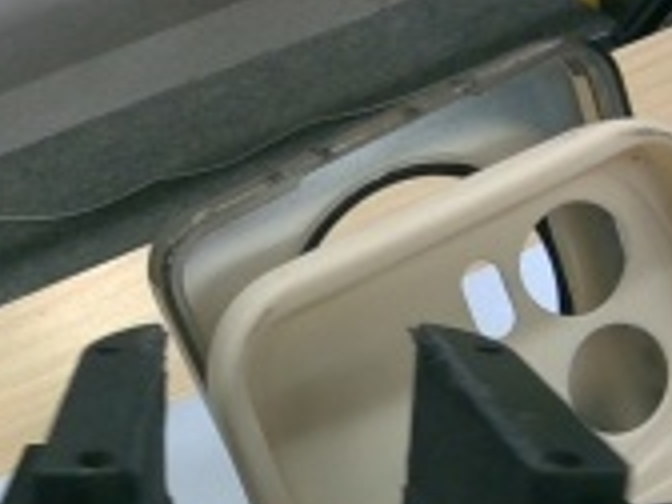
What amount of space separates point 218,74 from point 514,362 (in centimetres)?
160.5

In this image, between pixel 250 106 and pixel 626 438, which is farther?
pixel 250 106

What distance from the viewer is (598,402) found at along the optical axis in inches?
5.77

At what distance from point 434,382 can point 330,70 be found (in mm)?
1548

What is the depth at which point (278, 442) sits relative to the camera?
124 millimetres

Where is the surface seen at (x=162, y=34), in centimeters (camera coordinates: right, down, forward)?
(-35.4, -43.7, 176.7)

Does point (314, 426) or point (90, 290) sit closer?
point (314, 426)

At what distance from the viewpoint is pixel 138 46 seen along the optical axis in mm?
1747

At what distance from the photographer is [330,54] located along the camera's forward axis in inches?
64.83

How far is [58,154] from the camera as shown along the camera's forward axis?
1531 mm

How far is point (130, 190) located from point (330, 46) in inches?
18.97

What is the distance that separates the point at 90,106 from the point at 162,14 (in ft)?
1.021

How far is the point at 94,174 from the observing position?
1.479 m

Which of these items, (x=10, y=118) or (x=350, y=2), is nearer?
(x=10, y=118)

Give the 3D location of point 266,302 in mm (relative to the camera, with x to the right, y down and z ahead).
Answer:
(-10, 7, 118)

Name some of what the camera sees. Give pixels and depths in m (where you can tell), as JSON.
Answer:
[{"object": "clear case", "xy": [374, 158]}, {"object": "cream case", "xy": [342, 410], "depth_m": 0.128}]

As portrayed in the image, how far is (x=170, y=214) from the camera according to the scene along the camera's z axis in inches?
54.61

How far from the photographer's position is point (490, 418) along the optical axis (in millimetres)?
83
